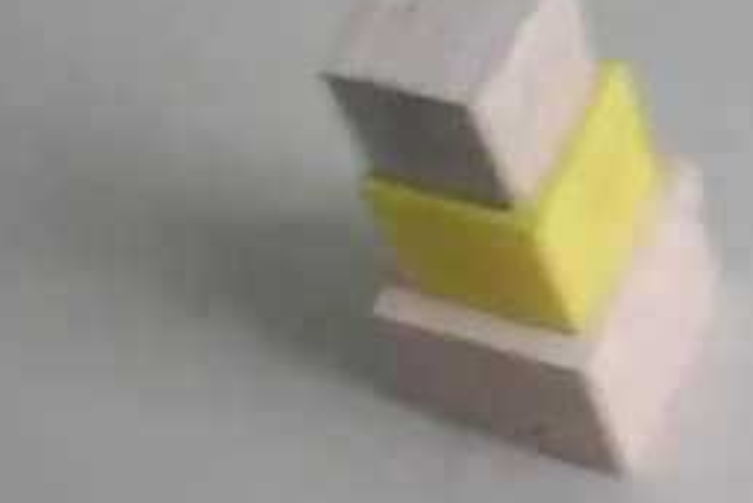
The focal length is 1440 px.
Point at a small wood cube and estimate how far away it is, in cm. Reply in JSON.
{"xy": [463, 72], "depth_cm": 36.4}
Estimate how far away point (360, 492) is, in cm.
52.4
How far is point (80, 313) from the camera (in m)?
0.607
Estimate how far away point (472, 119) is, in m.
0.365
